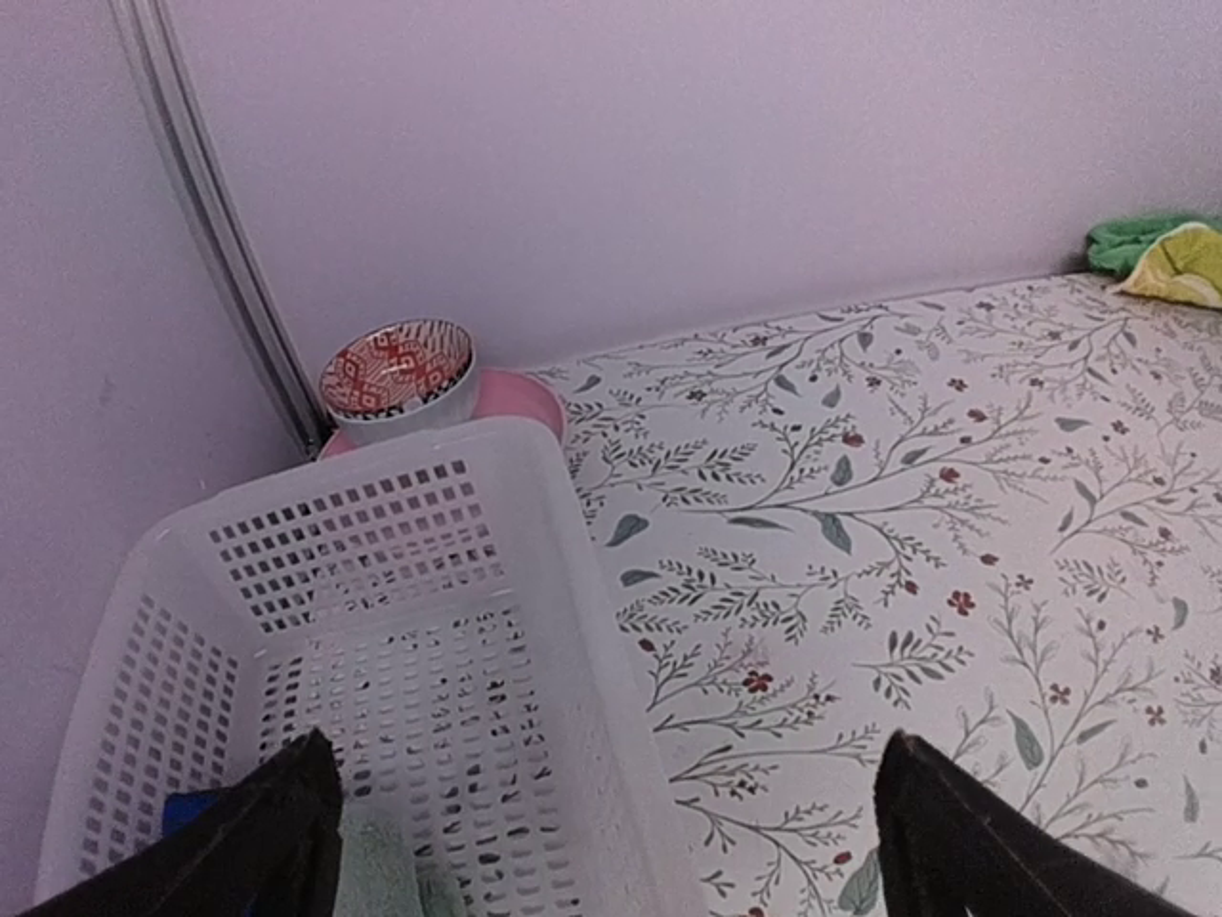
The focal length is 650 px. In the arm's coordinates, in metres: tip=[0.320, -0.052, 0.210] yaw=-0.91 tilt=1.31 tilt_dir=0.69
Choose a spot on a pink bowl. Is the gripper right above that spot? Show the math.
Pink bowl: pixel (506, 392)
Where the gripper would land: (652, 894)
Offset right in the image ≈ -0.101 m
Offset up in the image ≈ 0.376 m
Image right, in the arm's axes = (cos(yaw), sin(yaw)) = (cos(-0.91), sin(-0.91)) = (0.614, -0.790)
Image up, in the arm's axes = (-sin(yaw), cos(yaw)) = (0.790, 0.614)
Move = offset right * image right + offset up * image up = -0.101 * (0.614, -0.790) + 0.376 * (0.790, 0.614) = (0.235, 0.311) m
New position = tip + move = (0.320, -0.052) + (0.235, 0.311) = (0.555, 0.259) m
Distance to move = sqrt(0.235^2 + 0.311^2) = 0.390 m
Lined up (within 0.02 m)? 0.390 >= 0.02, so no
